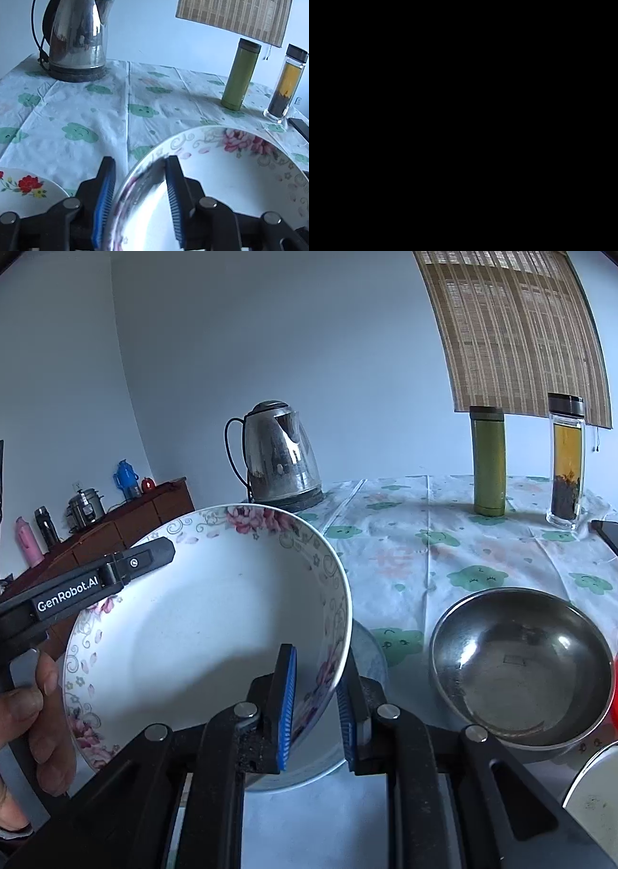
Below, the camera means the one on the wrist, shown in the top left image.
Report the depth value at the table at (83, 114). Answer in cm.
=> approx. 38.7 centimeters
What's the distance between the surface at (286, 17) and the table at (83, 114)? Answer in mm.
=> approx. 2256 millimeters
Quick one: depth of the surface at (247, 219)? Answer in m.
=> approx. 0.076 meters
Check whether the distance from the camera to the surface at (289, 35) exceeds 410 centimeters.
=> no
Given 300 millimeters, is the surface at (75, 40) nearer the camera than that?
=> no
